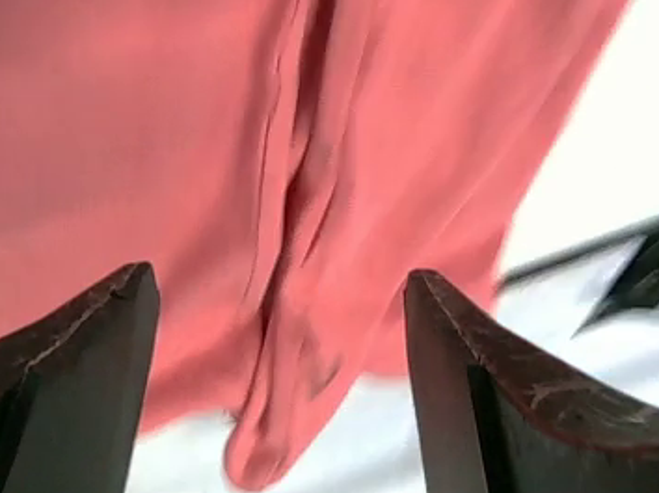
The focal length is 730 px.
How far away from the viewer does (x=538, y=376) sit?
0.294 feet

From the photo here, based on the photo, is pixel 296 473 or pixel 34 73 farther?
pixel 296 473

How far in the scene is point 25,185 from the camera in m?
0.200

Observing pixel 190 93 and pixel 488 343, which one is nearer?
pixel 488 343

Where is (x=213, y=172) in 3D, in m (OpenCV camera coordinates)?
(-0.037, -0.023, 0.227)

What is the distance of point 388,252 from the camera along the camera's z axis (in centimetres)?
28.5

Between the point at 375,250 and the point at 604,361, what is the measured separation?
319mm

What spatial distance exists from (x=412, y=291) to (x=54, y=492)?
7.1 cm

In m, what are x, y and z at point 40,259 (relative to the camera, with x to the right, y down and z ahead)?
(-0.090, 0.004, 0.225)

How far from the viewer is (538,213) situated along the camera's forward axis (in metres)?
0.332

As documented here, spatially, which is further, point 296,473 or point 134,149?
point 296,473

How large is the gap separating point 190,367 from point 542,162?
6.51 inches

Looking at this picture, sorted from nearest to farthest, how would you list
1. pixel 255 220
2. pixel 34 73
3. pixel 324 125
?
pixel 34 73, pixel 324 125, pixel 255 220

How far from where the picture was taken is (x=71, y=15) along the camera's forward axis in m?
0.167

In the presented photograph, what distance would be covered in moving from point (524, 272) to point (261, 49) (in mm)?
216

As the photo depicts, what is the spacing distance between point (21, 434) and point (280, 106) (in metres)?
0.150

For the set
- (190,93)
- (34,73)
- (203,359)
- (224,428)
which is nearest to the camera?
(34,73)

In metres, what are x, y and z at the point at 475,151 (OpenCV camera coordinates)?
(0.053, -0.035, 0.268)

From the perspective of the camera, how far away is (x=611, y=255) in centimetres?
39.7

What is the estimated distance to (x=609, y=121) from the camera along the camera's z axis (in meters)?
0.301

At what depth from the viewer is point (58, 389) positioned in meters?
0.093

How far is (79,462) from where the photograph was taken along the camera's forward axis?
10.3 cm

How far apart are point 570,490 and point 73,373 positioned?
6.8 cm
